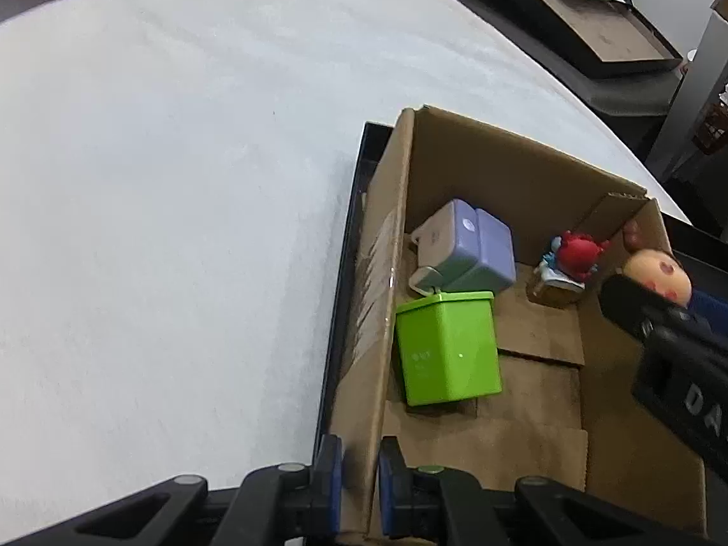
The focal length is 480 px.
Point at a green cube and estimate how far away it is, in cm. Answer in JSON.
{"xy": [446, 330], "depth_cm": 20.1}
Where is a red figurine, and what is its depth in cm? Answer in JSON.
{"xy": [577, 253], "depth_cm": 24.1}
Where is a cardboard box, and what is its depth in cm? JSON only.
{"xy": [566, 420], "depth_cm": 24.5}
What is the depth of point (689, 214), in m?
0.68
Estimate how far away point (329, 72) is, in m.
0.35
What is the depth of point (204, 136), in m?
0.30
